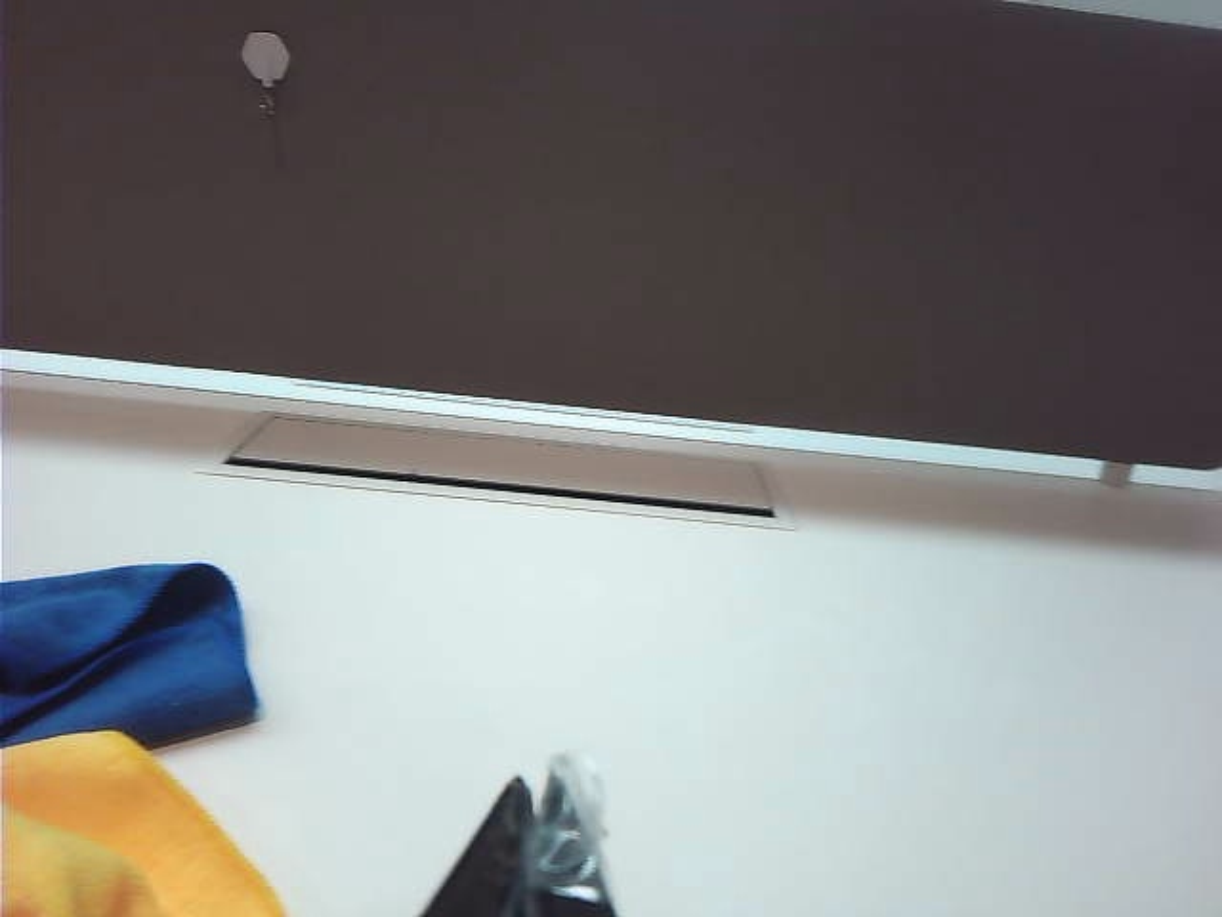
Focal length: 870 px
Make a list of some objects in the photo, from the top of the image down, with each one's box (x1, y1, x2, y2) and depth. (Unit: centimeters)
- white hook: [241, 32, 290, 90], 59.6 cm
- blue cloth: [0, 564, 256, 747], 37.6 cm
- yellow cloth: [2, 732, 283, 917], 28.1 cm

